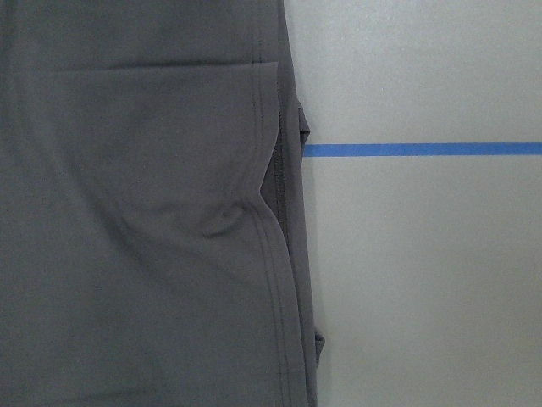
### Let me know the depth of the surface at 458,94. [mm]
roughly 310 mm

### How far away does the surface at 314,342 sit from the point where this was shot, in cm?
roughly 31.3 cm

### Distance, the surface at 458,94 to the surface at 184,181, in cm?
roughly 22.9 cm

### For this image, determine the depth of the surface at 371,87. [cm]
roughly 31.0 cm

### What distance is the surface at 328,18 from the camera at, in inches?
roughly 12.2 in

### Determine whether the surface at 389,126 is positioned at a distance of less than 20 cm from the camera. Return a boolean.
false

